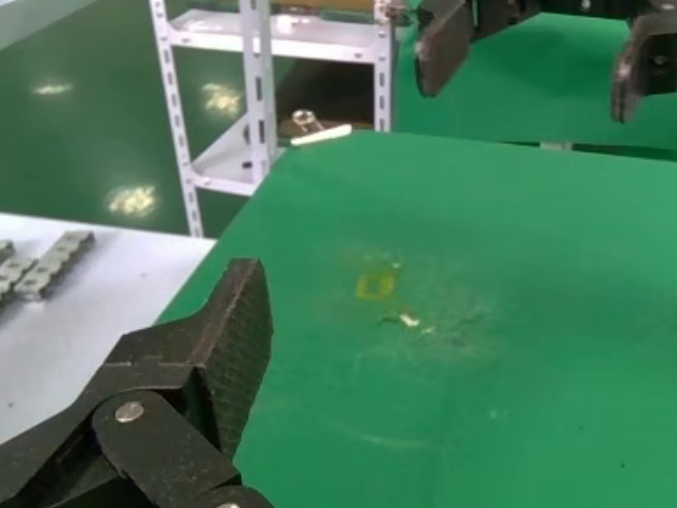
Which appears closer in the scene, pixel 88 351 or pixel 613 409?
pixel 613 409

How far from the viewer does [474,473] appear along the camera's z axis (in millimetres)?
479

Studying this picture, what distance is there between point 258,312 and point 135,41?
3.30m

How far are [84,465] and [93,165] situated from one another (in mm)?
2458

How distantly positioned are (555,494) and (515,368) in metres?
0.11

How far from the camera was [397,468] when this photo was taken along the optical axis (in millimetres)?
486

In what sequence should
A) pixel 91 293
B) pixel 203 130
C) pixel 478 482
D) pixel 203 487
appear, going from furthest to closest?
1. pixel 203 130
2. pixel 91 293
3. pixel 478 482
4. pixel 203 487

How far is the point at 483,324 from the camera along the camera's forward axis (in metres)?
0.59

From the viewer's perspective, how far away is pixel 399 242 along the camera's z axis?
2.240 feet

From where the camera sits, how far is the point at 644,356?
0.55m

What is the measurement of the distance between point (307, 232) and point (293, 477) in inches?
10.49

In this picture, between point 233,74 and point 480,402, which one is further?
point 233,74

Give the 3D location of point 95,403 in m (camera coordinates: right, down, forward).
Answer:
(-0.034, 0.022, 0.117)

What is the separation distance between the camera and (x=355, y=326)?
595mm

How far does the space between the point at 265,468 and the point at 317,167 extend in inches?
14.77

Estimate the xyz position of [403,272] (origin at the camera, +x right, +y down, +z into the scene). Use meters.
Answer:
(0.057, 0.016, 0.648)

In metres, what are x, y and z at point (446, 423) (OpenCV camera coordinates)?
(0.075, 0.114, 0.513)

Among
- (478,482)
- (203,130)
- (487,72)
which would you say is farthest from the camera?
(203,130)

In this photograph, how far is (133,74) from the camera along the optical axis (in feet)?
9.77

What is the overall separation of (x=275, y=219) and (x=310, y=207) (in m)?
0.04

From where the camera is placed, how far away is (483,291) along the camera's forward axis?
0.62 m

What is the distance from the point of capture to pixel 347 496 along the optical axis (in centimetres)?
47.4

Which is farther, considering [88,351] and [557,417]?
[88,351]
